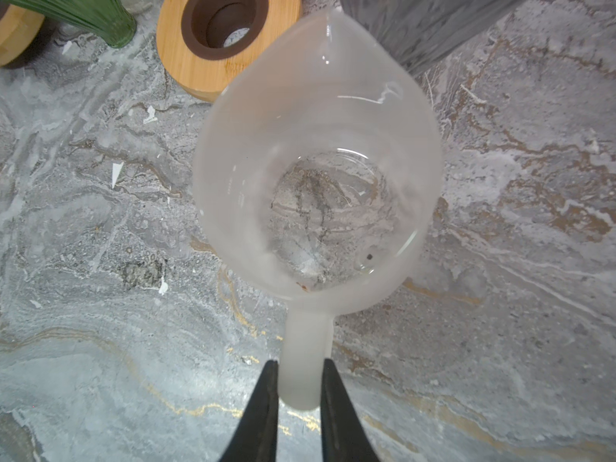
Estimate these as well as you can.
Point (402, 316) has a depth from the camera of 14.7 cm.
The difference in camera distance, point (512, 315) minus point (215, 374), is -2.2 cm.
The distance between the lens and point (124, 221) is 18.6 cm.
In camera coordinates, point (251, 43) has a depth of 15.5 cm.
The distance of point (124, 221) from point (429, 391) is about 22.3 cm.
